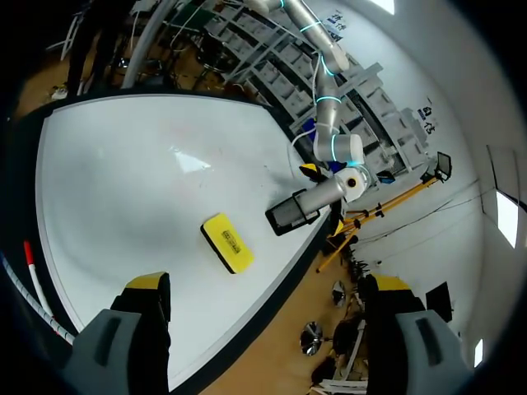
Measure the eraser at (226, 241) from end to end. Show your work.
Real size ≈ 11.1 cm
Endpoints: (210, 218), (245, 269)
Size in pixels = √((245 − 210)² + (269 − 218)²) = 62 px
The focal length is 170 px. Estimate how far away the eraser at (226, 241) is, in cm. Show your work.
Depth = focal length × real size / size in pixels = 170 × 11.1 / 62 = 30.4 cm
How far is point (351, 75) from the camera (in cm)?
142.1
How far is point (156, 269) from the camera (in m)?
0.21
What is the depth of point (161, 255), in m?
0.23
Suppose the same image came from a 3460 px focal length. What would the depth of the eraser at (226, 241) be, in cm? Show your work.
Depth = focal length × real size / size in pixels = 3460 × 11.1 / 62 = 619.5 cm
